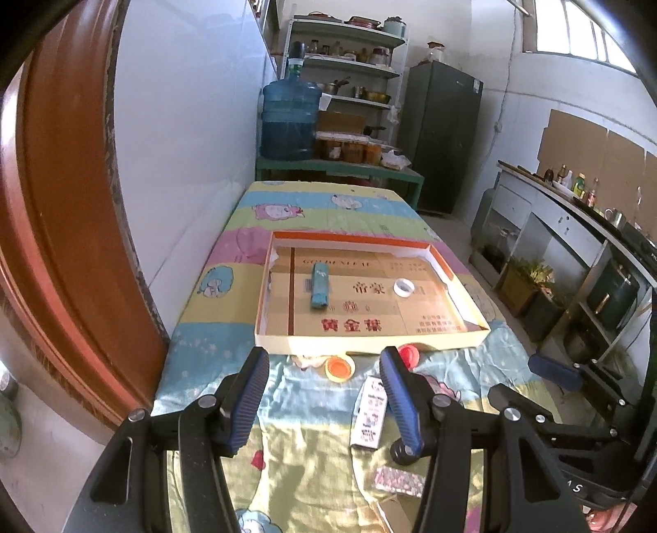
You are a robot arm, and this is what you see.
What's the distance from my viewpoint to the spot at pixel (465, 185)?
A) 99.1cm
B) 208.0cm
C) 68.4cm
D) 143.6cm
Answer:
B)
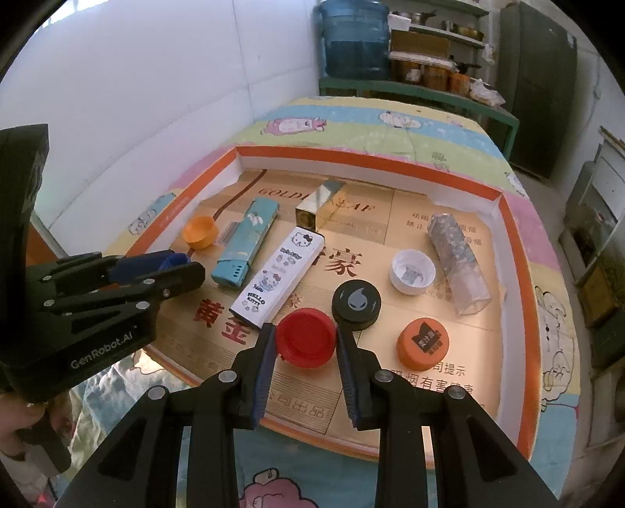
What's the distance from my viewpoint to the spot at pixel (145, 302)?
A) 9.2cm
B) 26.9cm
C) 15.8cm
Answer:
A)
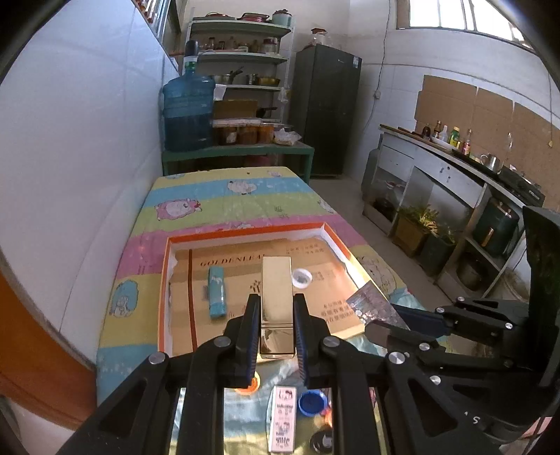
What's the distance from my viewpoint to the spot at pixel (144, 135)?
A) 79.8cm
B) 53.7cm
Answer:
B)
